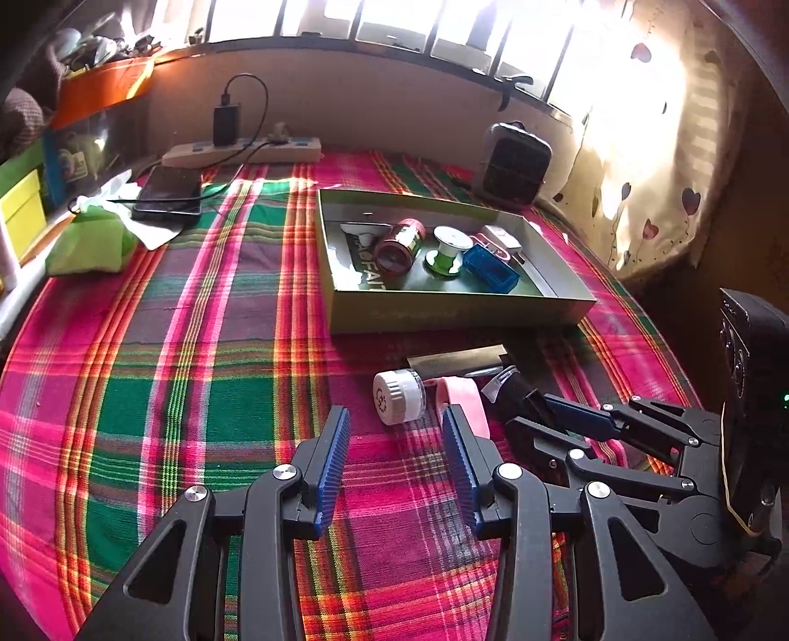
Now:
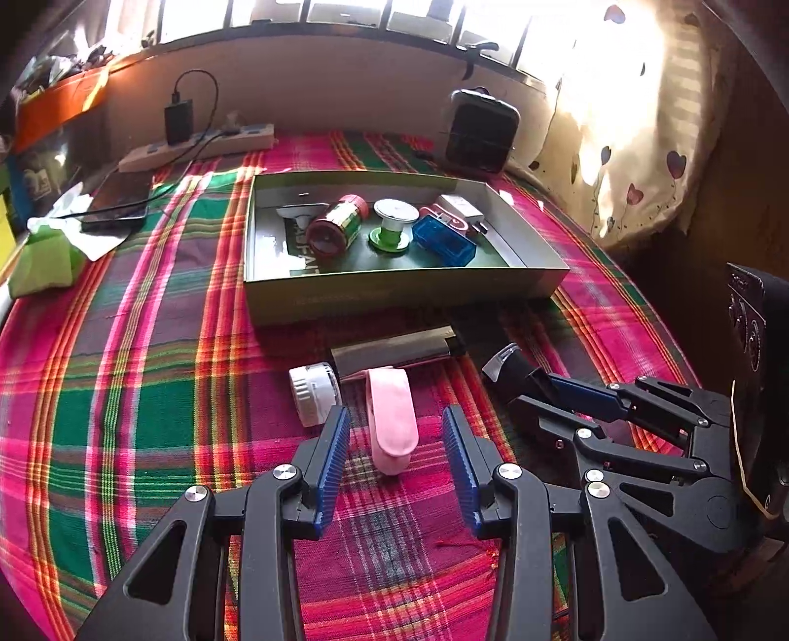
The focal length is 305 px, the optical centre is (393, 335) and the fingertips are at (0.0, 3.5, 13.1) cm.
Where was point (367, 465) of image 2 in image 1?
[439, 460]
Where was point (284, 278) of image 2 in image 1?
[365, 291]
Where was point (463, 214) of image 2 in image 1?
[505, 245]
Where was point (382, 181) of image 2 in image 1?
[433, 207]
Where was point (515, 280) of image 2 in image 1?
[548, 308]
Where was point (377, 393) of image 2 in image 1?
[452, 398]
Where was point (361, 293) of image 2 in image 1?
[426, 310]
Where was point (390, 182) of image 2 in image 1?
[440, 209]
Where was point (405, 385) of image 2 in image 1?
[475, 391]
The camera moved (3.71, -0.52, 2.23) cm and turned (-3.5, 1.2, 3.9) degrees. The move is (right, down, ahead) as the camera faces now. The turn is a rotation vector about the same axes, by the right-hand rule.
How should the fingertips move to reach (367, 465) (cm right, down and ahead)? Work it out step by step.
In image 1: (439, 460)
Lens distortion: too large to triangulate
Estimated depth ~ 13.1 cm
Right of the camera ~ -1.2 cm
Down from the camera ~ 6.0 cm
Offset = (right, down, depth) - fingertips = (-1.2, 6.0, 13.1) - (0.0, 3.5, 13.1) = (-1.2, 2.5, 0.0) cm
Between the fingers? no
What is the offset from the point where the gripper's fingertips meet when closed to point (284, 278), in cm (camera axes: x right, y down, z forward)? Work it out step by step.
In image 1: (365, 291)
Lens distortion: too large to triangulate
Estimated depth ~ 14.2 cm
Right of the camera ~ -5.4 cm
Down from the camera ~ -2.8 cm
Offset = (right, down, depth) - fingertips = (-5.4, -2.8, 14.2) - (0.0, 3.5, 13.1) = (-5.4, -6.3, 1.1) cm
Between the fingers? no
